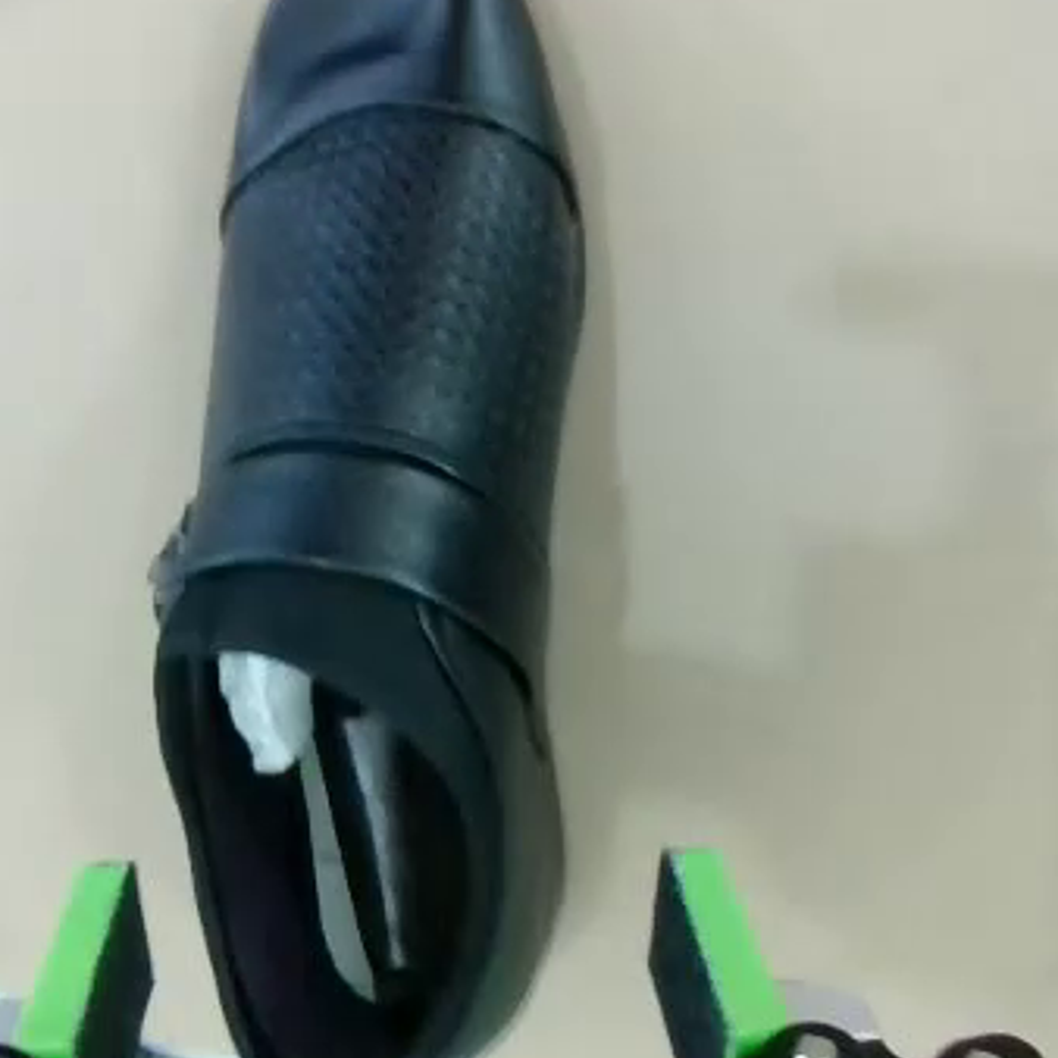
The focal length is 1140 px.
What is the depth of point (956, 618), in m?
0.237
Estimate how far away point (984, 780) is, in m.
0.241
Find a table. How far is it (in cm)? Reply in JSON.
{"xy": [1012, 430], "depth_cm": 22.4}
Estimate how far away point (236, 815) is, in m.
0.229
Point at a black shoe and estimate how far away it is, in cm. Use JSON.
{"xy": [386, 430], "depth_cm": 20.3}
